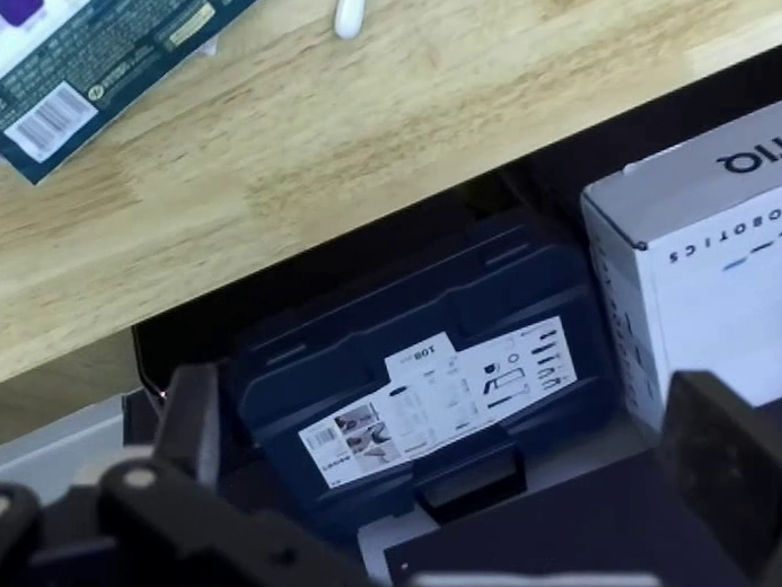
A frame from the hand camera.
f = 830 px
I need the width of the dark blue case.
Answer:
375 millimetres
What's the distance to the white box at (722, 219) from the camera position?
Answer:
699 millimetres
